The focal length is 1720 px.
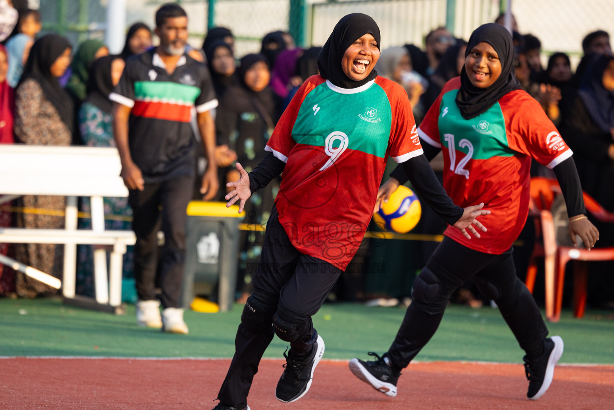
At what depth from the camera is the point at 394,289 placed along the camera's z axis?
1998 centimetres

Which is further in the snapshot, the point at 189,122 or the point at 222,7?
the point at 222,7

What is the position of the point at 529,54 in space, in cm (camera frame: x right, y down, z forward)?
(282, -191, 2172)

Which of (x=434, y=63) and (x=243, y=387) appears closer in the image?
(x=243, y=387)

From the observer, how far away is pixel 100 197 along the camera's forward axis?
1710cm

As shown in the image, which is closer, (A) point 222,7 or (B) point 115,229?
(B) point 115,229

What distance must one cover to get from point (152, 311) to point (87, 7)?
42.2 feet

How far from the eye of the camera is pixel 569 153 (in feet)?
30.3

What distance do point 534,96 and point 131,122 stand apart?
5853mm

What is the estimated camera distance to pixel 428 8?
24.9 meters

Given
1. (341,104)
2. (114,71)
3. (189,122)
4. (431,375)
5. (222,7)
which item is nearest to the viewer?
(341,104)

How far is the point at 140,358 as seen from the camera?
11.6 meters

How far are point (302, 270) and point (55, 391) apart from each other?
1871 mm

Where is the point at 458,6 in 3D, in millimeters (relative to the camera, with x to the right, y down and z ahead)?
(2164, -2823, 24456)

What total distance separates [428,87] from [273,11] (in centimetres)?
807

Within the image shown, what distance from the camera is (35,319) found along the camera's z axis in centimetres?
1514

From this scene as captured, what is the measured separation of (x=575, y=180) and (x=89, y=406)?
2821 mm

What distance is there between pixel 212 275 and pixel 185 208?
369cm

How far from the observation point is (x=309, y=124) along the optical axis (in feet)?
26.3

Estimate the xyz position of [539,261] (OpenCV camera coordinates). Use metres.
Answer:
(2.71, 0.66, 20.00)

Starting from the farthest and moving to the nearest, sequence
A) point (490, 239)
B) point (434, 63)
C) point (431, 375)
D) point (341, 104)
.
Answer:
point (434, 63) > point (431, 375) > point (490, 239) > point (341, 104)

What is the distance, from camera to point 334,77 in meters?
8.12

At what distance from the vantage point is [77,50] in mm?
19685
